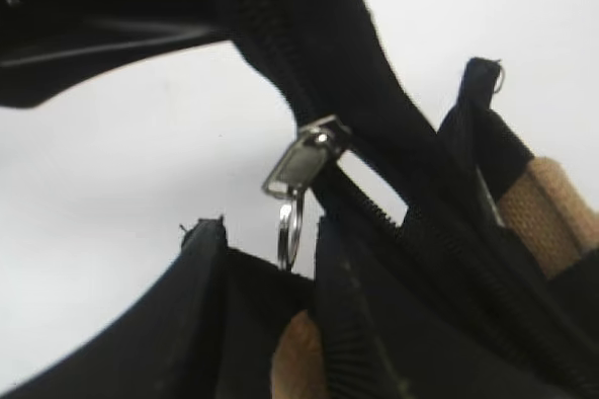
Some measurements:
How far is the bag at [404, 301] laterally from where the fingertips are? Estimate: 2.1 centimeters to the right.
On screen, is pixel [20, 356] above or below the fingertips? Pixel [20, 356] appears below the fingertips in the camera image.
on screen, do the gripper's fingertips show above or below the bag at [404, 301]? The gripper's fingertips appear above the bag at [404, 301] in the frame.
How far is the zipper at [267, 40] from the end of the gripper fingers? Something like 5.7 centimeters.
